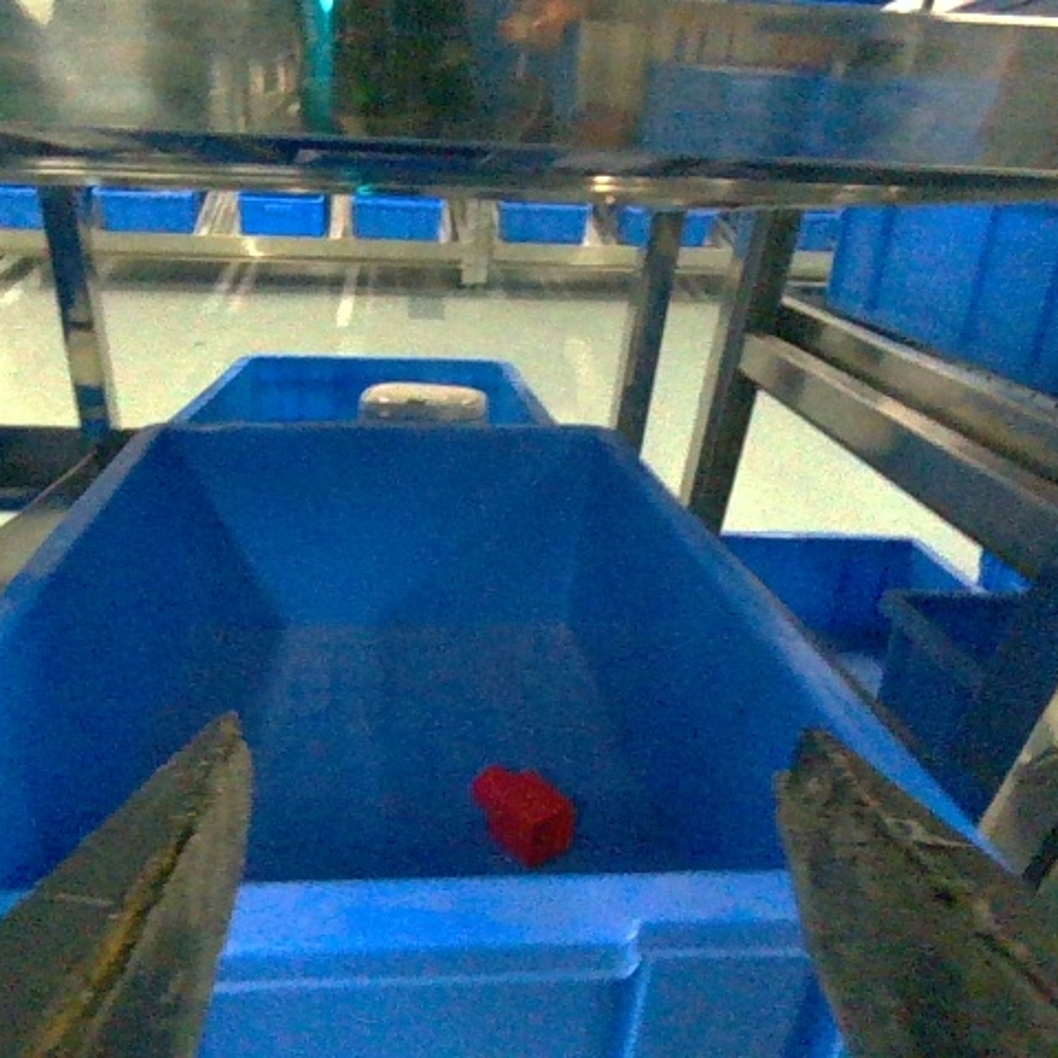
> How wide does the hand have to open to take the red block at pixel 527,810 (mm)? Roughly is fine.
62 mm
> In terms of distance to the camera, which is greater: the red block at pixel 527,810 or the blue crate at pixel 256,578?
the blue crate
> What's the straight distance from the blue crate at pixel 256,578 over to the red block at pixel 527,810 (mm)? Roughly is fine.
322 mm
